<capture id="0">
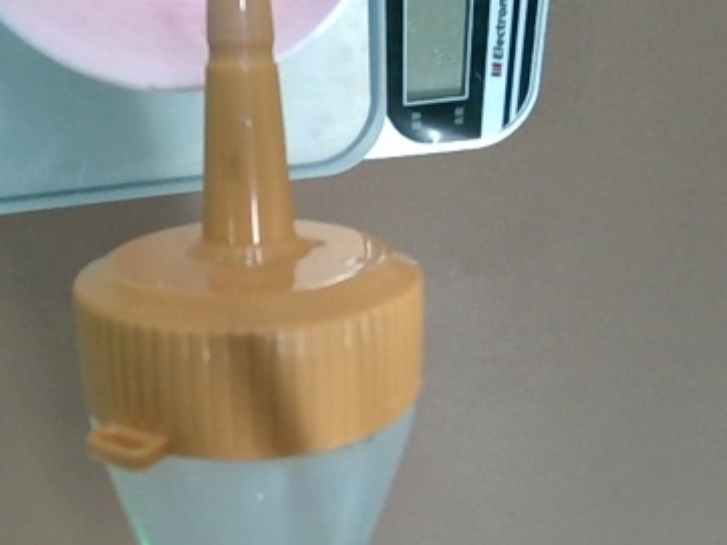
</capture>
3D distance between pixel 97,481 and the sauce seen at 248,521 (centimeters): 28.8
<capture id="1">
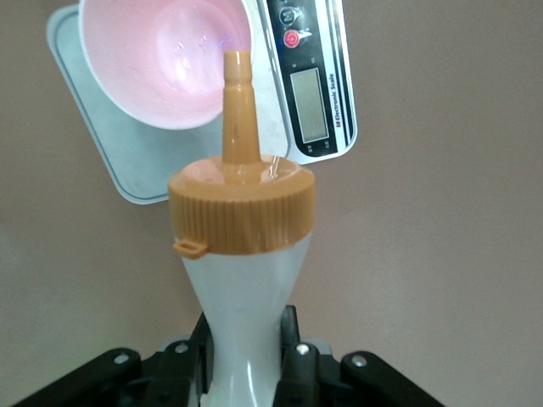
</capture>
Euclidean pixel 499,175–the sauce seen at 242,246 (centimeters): 31.2
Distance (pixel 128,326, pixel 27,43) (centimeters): 29.0
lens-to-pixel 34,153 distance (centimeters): 28.4
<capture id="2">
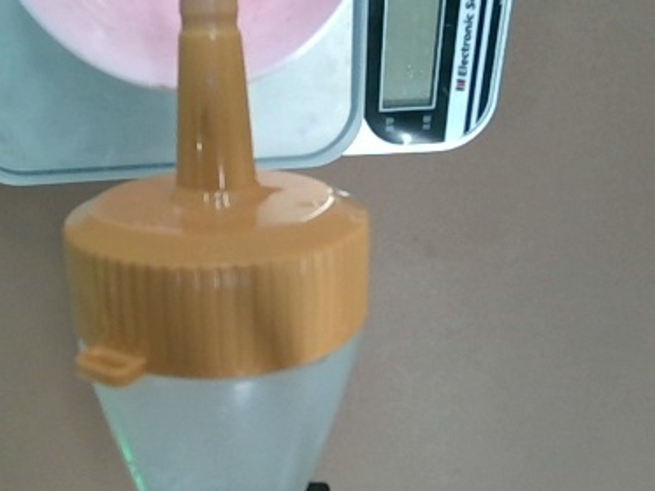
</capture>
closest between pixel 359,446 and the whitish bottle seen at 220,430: whitish bottle seen at 220,430
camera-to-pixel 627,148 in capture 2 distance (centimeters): 30.6
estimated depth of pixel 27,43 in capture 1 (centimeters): 24.7
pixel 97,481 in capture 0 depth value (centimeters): 36.0
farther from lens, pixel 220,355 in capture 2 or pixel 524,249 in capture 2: pixel 524,249 in capture 2
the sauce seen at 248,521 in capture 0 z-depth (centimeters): 10.4
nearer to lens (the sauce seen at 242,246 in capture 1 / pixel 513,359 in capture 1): sauce seen at 242,246 in capture 1
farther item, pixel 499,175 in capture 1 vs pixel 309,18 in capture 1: pixel 499,175 in capture 1
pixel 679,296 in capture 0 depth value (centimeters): 34.9
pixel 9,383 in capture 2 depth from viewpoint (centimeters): 34.5
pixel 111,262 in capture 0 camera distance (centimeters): 11.2
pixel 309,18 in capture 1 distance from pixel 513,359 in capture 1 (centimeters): 47.7
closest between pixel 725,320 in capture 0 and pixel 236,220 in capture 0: pixel 236,220 in capture 0
